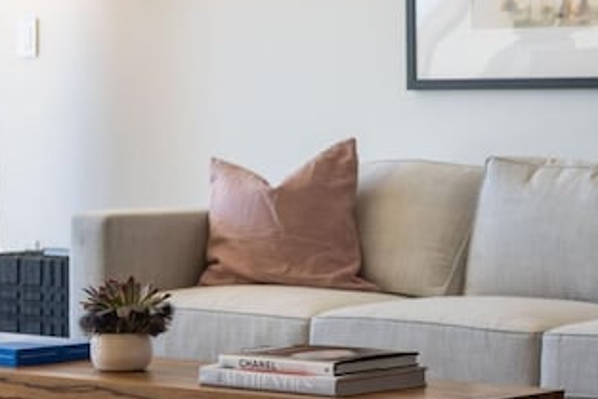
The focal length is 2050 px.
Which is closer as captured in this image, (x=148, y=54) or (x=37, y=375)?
(x=37, y=375)

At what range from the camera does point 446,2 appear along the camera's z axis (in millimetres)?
5501

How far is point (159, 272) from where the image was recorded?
5.23 metres

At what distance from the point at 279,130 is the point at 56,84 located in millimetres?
891

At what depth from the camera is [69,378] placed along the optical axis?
3808 mm

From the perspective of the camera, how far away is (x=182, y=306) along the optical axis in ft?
16.3

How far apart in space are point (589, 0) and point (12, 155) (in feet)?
6.99

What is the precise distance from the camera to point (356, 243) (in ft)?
17.3

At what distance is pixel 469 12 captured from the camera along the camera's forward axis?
17.9 feet

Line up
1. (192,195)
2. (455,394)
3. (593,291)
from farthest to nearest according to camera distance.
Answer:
(192,195)
(593,291)
(455,394)

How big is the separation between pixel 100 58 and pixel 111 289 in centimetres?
245

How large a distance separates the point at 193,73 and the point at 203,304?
4.17 ft

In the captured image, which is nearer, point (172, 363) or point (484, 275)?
point (172, 363)

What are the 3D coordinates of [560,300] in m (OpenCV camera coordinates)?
(0.61, 0.24, 4.80)

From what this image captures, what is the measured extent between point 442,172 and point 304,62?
72 cm

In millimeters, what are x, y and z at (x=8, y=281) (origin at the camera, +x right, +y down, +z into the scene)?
(-801, 227, 5629)

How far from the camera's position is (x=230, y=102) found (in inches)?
235

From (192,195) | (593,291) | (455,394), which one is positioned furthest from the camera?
(192,195)

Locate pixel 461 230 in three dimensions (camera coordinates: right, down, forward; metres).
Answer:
(0.41, 0.08, 5.20)

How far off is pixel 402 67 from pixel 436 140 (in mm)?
227

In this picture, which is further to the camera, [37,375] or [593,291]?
[593,291]

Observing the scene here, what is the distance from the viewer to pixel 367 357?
352 cm

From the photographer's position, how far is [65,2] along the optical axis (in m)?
6.35
